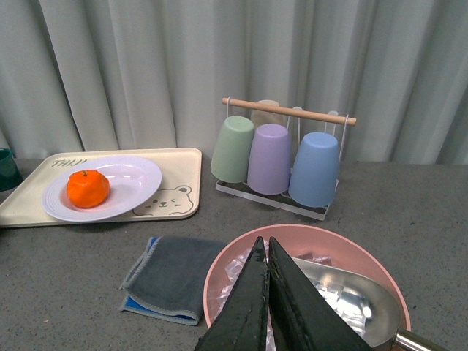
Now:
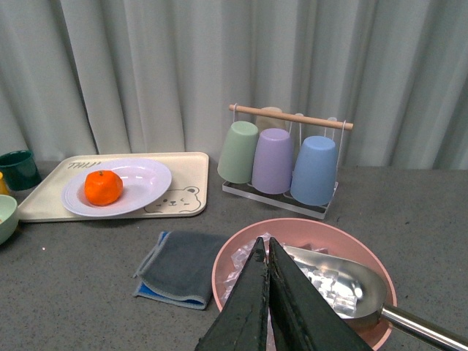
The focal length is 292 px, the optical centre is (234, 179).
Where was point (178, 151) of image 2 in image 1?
[169, 146]
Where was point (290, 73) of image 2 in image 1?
[287, 63]
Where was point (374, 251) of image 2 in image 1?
[378, 256]
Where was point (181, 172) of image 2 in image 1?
[172, 169]
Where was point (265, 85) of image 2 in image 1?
[260, 76]
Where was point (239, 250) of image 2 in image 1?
[234, 261]
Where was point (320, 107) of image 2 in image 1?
[319, 100]
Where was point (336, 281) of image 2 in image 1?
[340, 298]
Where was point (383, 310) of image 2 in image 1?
[397, 336]
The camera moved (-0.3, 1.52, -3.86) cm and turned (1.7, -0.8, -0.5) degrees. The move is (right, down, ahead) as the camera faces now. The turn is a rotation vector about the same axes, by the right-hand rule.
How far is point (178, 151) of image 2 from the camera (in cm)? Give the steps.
Same point in image 1: (169, 146)
Lens distortion: small
Corrected for the turn = (169, 146) rotated by (-1.7, 0.8, 0.5) degrees = (174, 154)
Shift in x = 174 - 178 = -4 px, too small to triangulate
Depth ≈ 79.4 cm
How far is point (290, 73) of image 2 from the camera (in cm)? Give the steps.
Same point in image 1: (287, 63)
Lens distortion: small
Corrected for the turn = (287, 63) rotated by (-1.7, 0.8, 0.5) degrees = (292, 73)
Shift in x = 292 - 290 = 2 px, too small to triangulate
Depth ≈ 65.4 cm
